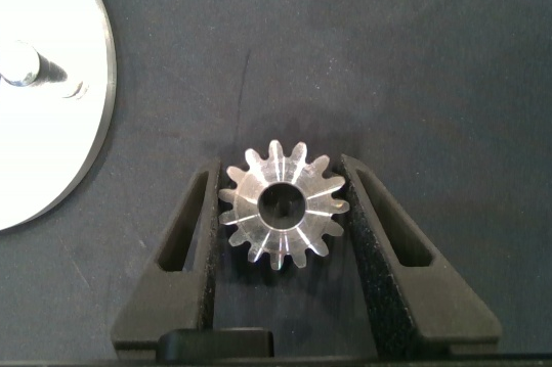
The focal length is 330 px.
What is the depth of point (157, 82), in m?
0.131
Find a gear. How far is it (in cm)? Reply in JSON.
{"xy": [284, 203], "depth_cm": 11.8}
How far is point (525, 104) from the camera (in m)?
0.117
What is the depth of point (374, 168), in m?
0.124
